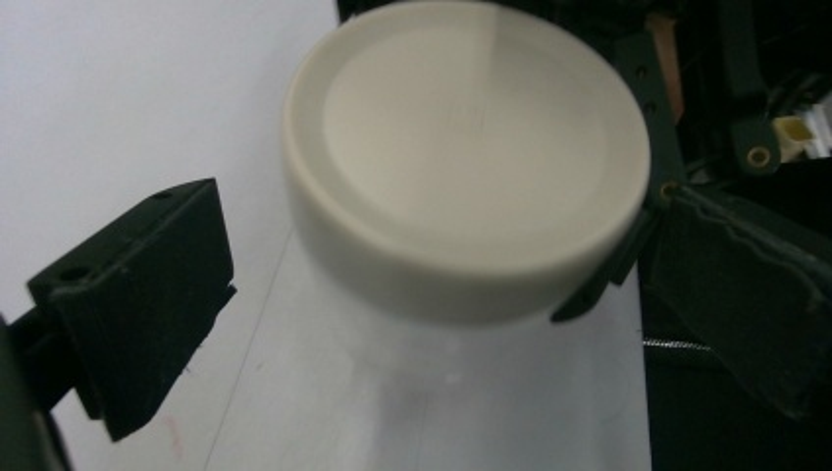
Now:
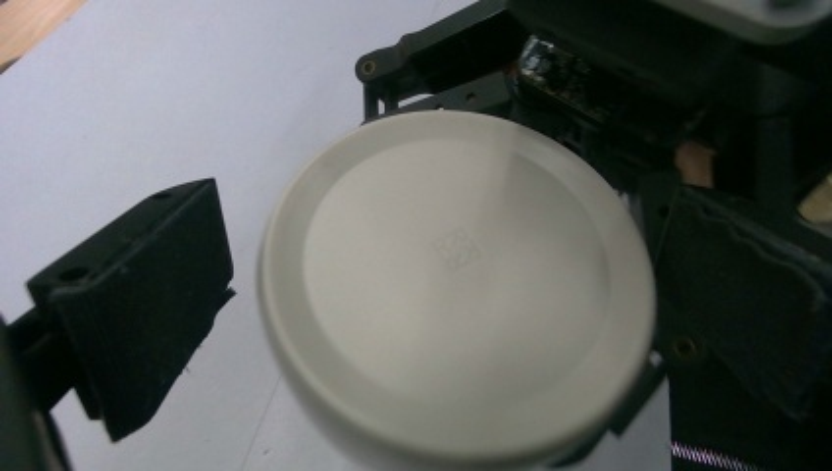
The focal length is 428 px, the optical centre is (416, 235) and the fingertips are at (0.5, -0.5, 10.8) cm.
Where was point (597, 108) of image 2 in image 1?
out of view
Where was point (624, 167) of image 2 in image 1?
[600, 37]
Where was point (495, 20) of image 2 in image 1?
out of view
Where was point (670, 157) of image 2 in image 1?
[641, 20]
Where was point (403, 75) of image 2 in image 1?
out of view
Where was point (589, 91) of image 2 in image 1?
out of view
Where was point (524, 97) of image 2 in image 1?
out of view
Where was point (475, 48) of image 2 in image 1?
out of view
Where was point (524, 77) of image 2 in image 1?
out of view
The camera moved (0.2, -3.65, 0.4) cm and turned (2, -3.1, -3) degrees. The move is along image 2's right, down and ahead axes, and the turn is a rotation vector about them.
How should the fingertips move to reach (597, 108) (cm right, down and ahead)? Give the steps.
In image 1: out of view, so can't triangulate
Depth by eye ~ 11.7 cm
Right of the camera = (x - centre x) * depth / focal length = (597 - 416) * 11.7 / 428 = 4.9 cm
Down from the camera = (y - centre y) * depth / focal length = (108 - 235) * 11.7 / 428 = -3.5 cm
Offset = (right, down, depth) - fingertips = (4.9, -3.5, 11.7) - (0.5, -0.5, 10.8) = (4.4, -3.0, 0.9) cm
If I closed now, would that point be between the fingertips? no
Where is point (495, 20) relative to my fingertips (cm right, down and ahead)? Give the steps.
In image 1: out of view, so can't triangulate
Depth by eye ~ 14.0 cm
Right of the camera = (x - centre x) * depth / focal length = (495 - 416) * 14.0 / 428 = 2.6 cm
Down from the camera = (y - centre y) * depth / focal length = (20 - 235) * 14.0 / 428 = -7.0 cm
Offset = (right, down, depth) - fingertips = (2.6, -7.0, 14.0) - (0.5, -0.5, 10.8) = (2.1, -6.5, 3.2) cm
If I closed now, would that point be between the fingertips? no
